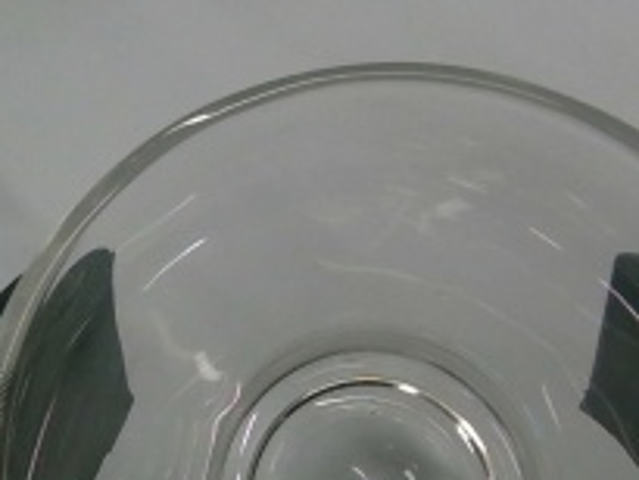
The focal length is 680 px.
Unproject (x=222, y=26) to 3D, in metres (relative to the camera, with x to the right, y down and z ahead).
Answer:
(-0.032, -0.070, 0.223)

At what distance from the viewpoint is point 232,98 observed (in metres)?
0.207

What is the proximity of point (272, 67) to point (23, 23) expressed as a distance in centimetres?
9.3

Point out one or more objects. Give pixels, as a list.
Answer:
- clear glass bowl [394,204]

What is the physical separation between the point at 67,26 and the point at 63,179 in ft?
0.208

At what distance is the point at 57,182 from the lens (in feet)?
0.658

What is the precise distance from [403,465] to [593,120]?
0.370 feet

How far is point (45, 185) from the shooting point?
20.0cm

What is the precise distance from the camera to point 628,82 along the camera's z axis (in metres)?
0.199

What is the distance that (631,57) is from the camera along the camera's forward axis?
0.202m

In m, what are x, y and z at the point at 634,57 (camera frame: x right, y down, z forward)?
(0.093, -0.054, 0.202)

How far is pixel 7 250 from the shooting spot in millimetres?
191

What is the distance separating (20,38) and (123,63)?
41 millimetres

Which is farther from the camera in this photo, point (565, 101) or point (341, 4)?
point (341, 4)

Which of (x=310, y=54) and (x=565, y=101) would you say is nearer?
(x=565, y=101)

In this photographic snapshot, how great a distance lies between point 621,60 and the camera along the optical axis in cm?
20.2

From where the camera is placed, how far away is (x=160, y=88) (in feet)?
0.700
